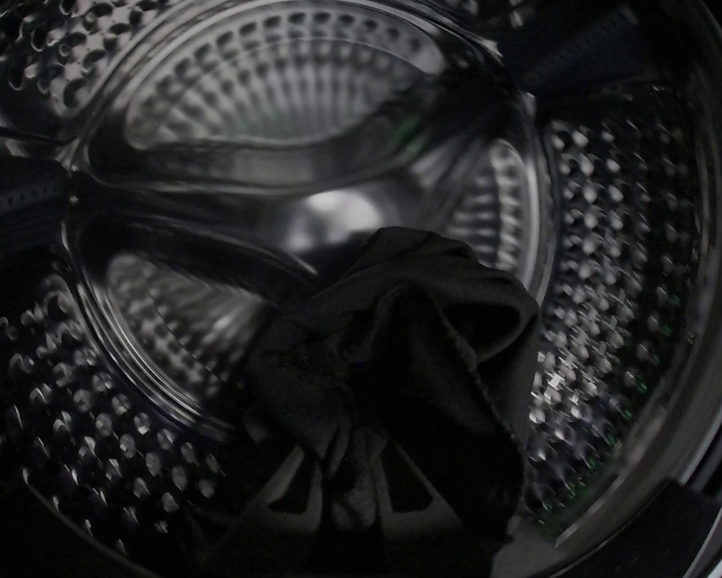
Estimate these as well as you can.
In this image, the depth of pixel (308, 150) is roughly 14.1 centimetres.
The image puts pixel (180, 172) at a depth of 12.6 centimetres.
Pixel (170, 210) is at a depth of 13.2 centimetres.
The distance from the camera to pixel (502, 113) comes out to 19.0 centimetres.
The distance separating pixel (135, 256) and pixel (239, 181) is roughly 11.0 centimetres.
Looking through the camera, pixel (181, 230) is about 13.7 centimetres away.
